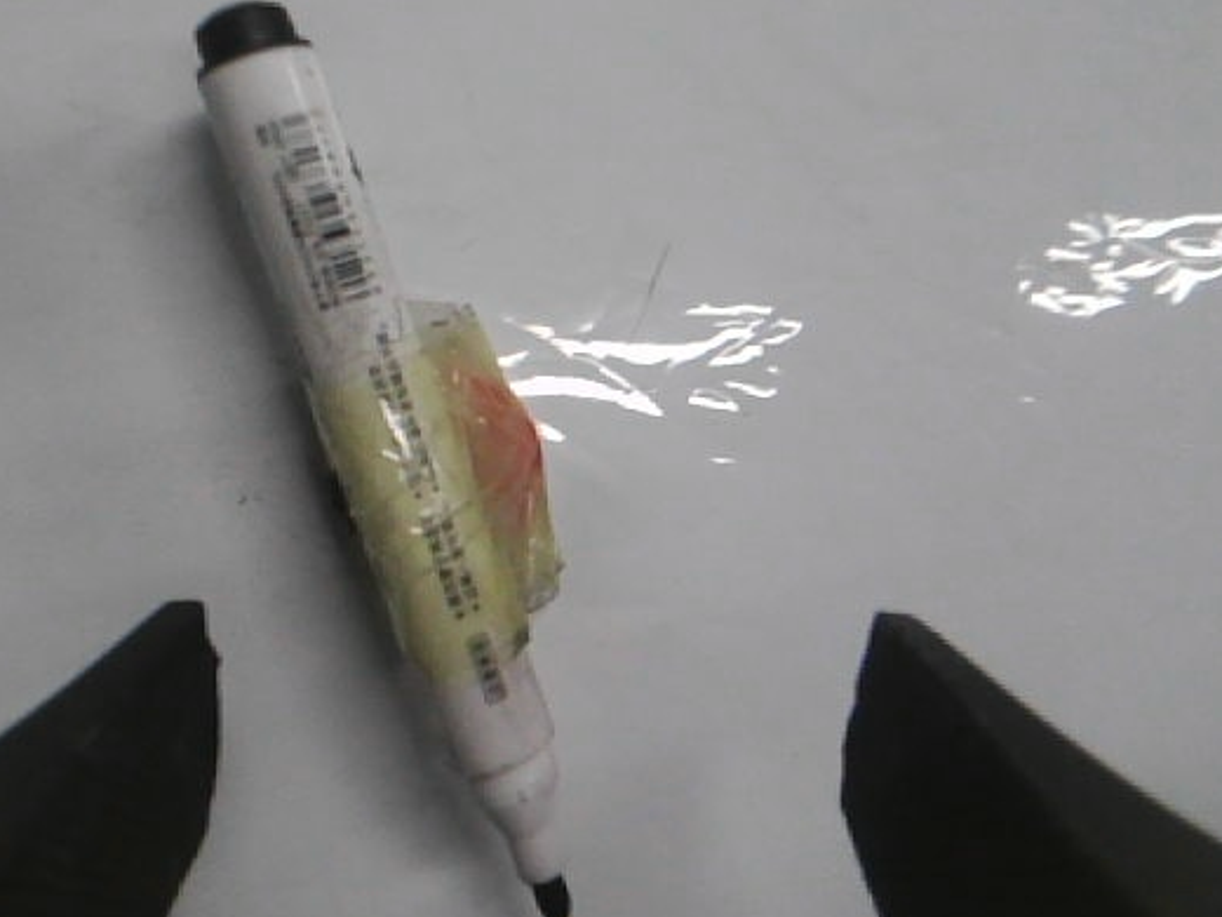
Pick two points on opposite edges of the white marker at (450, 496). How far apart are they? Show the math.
Physical size ~ 11.3 cm
Endpoints: (263, 3), (556, 772)
Apparent size = sqrt((556 - 263)**2 + (772 - 3)**2) = 823 px
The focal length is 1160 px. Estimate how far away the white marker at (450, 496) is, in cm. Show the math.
Depth = focal length * physical size / apparent size = 1160 * 11.3 / 823 = 15.9 cm
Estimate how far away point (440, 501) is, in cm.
15.7
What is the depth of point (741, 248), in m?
0.188
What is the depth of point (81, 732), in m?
0.086
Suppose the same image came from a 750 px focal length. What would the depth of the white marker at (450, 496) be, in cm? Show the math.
Depth = focal length * physical size / apparent size = 750 * 11.3 / 823 = 10.3 cm
